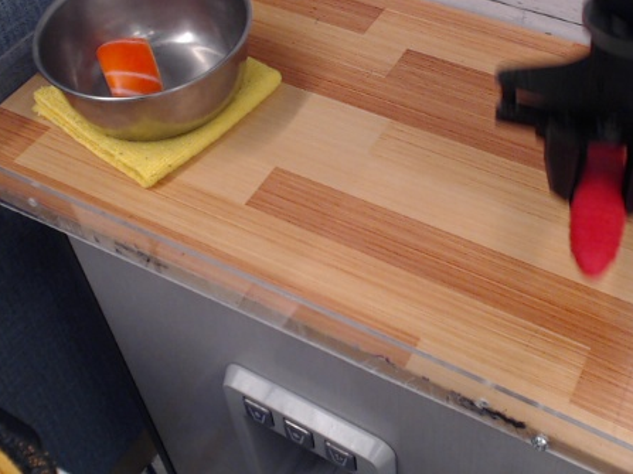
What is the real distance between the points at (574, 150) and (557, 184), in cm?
2.8
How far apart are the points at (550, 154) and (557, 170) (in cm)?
1.1
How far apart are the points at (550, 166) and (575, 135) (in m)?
0.023
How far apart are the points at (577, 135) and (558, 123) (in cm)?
0.9
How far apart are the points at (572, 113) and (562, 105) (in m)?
0.005
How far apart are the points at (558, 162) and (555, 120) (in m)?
0.021
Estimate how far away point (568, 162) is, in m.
0.374
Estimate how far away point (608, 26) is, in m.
0.315
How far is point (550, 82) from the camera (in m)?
0.359
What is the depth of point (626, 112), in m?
0.345
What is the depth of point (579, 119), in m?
0.369
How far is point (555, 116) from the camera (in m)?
0.366
